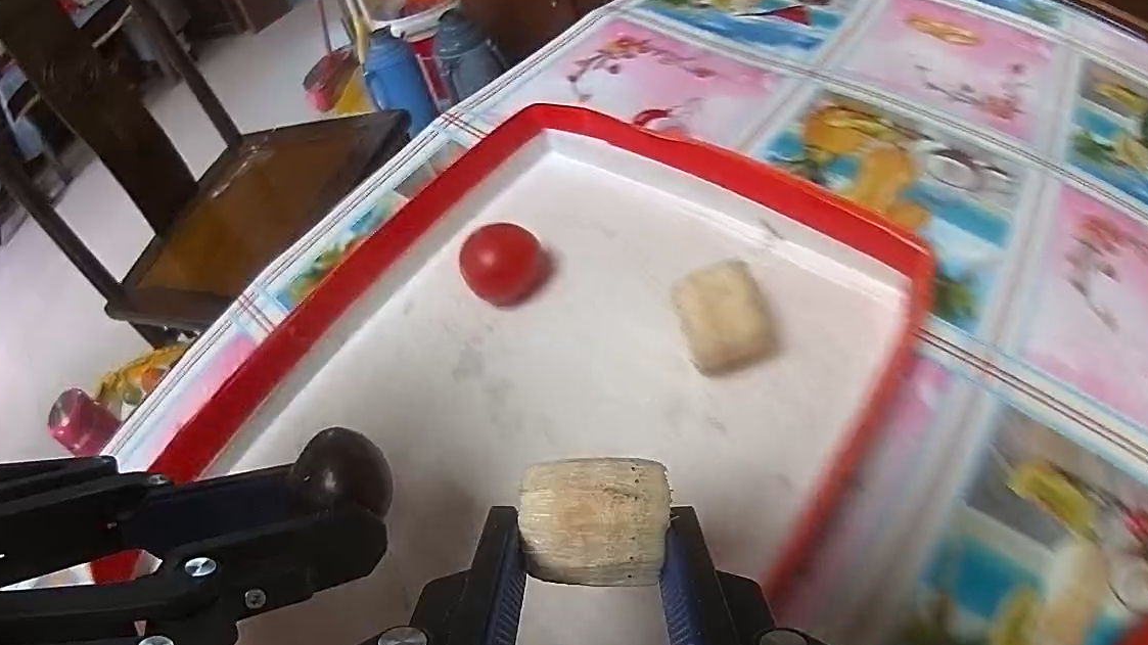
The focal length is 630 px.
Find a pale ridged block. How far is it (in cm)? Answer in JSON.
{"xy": [724, 317], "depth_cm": 19.2}
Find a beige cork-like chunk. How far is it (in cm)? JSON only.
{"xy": [596, 518], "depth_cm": 10.7}
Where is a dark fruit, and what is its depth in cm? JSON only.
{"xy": [340, 477], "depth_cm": 14.2}
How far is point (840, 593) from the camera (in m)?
0.166
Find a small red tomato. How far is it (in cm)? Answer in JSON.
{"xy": [501, 263], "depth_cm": 23.2}
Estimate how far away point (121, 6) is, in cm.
226.3
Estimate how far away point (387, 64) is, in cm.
144.1
